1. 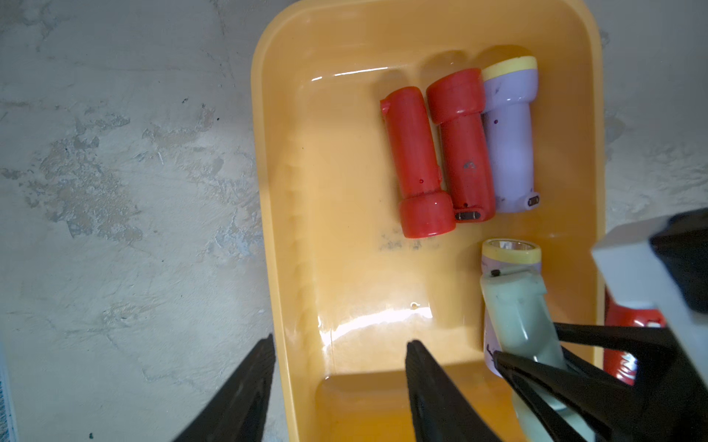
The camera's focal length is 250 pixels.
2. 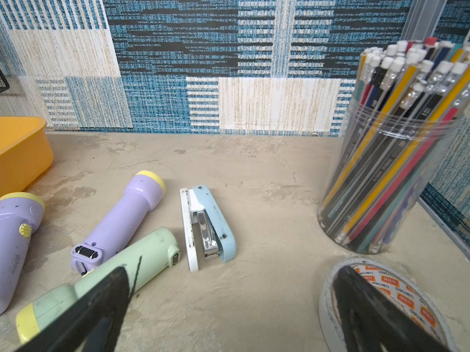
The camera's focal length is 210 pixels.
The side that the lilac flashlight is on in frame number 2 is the left.
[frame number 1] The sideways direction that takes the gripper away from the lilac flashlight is left.
